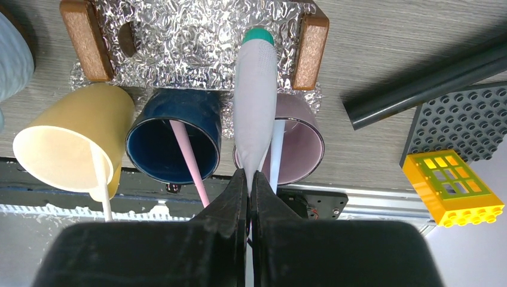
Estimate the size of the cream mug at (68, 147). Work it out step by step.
Physical span ≈ 10.2 cm
Opposite edges: (60, 188), (82, 87)
Span in the image = √((82 − 60)² + (188 − 87)²) = 103 px
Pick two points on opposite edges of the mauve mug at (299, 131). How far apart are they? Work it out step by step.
Physical span ≈ 8.5 cm
Opposite edges: (298, 97), (302, 178)
Span in the image = √((302 − 298)² + (178 − 97)²) = 81 px
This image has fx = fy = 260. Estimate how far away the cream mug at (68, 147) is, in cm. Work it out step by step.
Depth = focal length × physical span ÷ span in the image = 260 × 10.2 ÷ 103 = 25.7 cm
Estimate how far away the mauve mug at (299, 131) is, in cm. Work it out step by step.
Depth = focal length × physical span ÷ span in the image = 260 × 8.5 ÷ 81 = 27.3 cm
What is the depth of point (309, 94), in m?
0.307
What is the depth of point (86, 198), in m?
0.422
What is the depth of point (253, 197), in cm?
9.9
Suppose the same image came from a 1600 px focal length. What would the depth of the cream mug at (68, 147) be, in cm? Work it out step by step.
Depth = focal length × physical span ÷ span in the image = 1600 × 10.2 ÷ 103 = 158.4 cm
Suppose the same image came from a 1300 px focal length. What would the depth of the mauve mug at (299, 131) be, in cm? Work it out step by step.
Depth = focal length × physical span ÷ span in the image = 1300 × 8.5 ÷ 81 = 136.4 cm
